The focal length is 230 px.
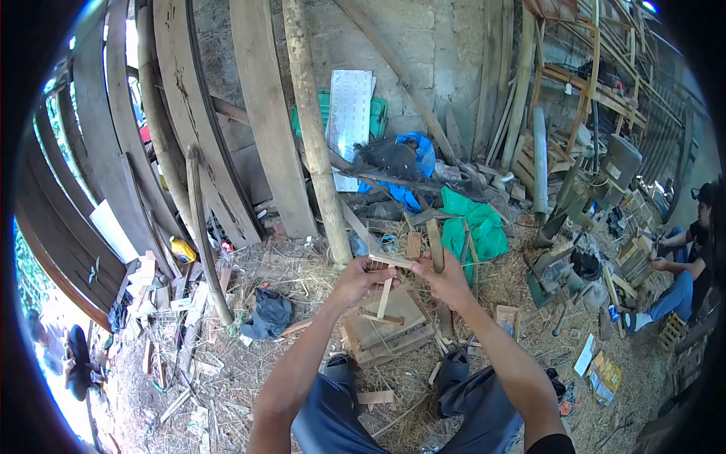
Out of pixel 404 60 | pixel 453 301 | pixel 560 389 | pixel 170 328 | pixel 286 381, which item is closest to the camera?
pixel 286 381

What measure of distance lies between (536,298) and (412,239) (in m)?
0.62

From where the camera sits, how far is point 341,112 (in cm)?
110.0

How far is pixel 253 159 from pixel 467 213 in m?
1.18

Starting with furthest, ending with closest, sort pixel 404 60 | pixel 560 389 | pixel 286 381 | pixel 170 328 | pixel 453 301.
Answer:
1. pixel 404 60
2. pixel 170 328
3. pixel 560 389
4. pixel 453 301
5. pixel 286 381

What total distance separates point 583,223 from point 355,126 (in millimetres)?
1138

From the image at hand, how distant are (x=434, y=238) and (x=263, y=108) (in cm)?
81.2

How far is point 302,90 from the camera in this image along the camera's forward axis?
2.163 feet

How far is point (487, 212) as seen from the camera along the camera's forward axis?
0.93m

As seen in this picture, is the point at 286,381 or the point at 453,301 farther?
the point at 453,301

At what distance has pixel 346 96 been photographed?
42.02 inches

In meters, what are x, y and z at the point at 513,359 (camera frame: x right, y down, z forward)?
(0.211, 0.187, 0.262)

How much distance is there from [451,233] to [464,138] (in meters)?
0.84

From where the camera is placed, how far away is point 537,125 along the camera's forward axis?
1.06 m

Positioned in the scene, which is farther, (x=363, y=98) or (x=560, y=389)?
(x=363, y=98)

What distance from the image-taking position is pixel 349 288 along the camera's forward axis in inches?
15.69

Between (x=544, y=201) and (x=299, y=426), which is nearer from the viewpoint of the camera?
(x=299, y=426)

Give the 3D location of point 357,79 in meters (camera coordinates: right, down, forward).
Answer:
(-0.075, -0.816, 1.042)

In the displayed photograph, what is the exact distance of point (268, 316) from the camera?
828 millimetres

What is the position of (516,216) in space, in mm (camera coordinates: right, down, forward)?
(773, -90, 1075)

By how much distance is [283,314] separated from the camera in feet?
2.79

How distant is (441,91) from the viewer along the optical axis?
1210mm

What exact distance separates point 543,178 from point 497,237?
1.672ft
